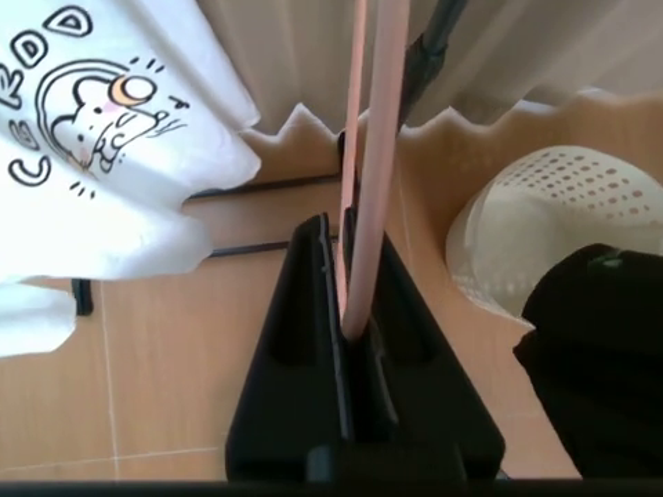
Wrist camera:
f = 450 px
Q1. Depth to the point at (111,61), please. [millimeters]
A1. I'd estimate 407 mm.

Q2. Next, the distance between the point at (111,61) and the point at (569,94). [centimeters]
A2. That's roughly 124.1 cm.

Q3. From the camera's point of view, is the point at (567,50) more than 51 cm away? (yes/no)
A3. yes

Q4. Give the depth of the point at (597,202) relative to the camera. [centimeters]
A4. It's about 109.3 cm away.

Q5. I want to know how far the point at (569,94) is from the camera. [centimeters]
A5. Maybe 127.3 cm.

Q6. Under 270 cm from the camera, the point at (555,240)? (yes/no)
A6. yes

